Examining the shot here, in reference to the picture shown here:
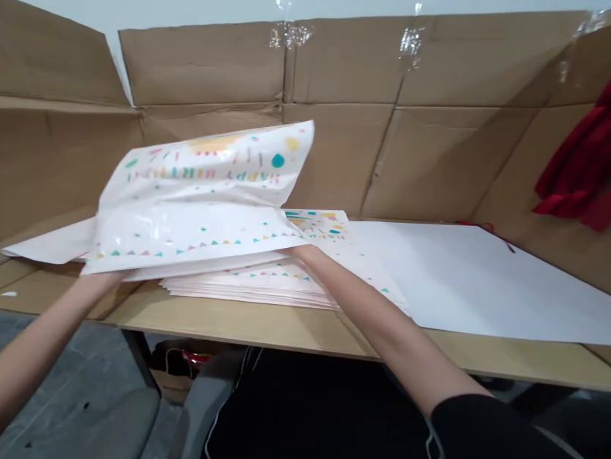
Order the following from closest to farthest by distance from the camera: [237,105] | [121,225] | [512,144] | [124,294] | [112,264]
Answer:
[112,264] < [121,225] < [124,294] < [237,105] < [512,144]

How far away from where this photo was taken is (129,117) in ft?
1.810

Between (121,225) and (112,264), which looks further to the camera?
(121,225)

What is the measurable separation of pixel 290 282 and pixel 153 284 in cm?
25.5

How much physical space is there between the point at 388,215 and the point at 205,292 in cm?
70.4

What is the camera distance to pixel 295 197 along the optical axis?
848 millimetres

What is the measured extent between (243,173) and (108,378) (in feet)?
3.842

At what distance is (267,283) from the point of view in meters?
0.405

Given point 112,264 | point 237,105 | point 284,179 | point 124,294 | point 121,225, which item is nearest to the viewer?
point 112,264

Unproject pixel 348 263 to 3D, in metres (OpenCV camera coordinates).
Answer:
(0.084, 0.093, 0.521)

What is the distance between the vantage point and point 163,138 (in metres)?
0.644

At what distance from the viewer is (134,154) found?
419 millimetres

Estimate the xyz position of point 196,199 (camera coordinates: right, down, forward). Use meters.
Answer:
(-0.211, -0.077, 0.414)

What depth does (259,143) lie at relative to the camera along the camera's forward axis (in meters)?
0.425

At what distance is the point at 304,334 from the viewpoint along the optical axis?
0.358 metres

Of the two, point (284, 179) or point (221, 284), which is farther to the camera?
point (284, 179)

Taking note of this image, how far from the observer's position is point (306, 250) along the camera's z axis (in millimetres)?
430

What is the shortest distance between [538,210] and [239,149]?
0.696m

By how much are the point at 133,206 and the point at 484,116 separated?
0.902 m

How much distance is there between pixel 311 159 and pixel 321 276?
1.789ft

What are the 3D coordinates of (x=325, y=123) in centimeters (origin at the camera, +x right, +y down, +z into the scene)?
(5.5, -40.9, 67.0)

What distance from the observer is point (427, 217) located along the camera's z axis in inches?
34.95

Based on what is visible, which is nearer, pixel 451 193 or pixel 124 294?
pixel 124 294
